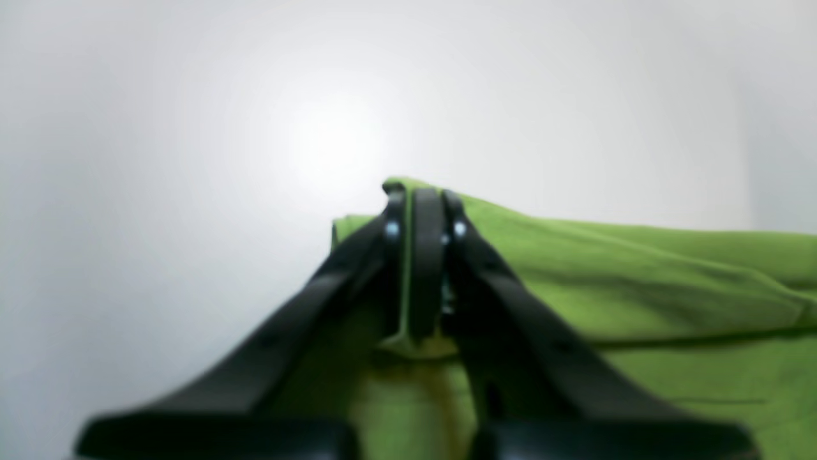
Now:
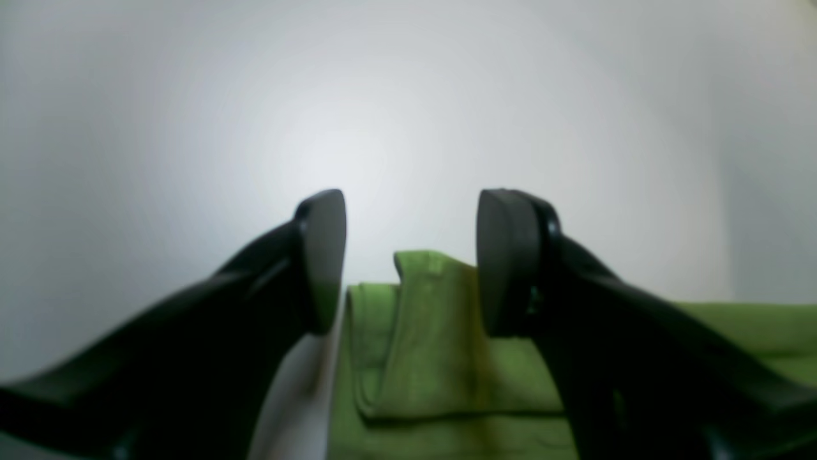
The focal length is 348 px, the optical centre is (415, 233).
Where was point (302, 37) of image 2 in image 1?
out of view
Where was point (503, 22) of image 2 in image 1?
out of view
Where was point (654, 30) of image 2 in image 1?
out of view
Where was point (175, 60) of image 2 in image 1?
out of view
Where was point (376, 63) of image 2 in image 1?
out of view
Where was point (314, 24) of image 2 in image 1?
out of view
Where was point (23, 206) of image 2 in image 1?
out of view
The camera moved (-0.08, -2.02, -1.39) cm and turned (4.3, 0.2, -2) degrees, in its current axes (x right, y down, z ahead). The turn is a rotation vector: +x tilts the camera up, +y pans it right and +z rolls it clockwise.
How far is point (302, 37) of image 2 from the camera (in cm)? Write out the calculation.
In image 1: out of view, so can't triangulate
Depth by eye ~ 20.7 cm
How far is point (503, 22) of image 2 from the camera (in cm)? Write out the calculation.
In image 1: out of view, so can't triangulate
Depth by eye ~ 24.4 cm
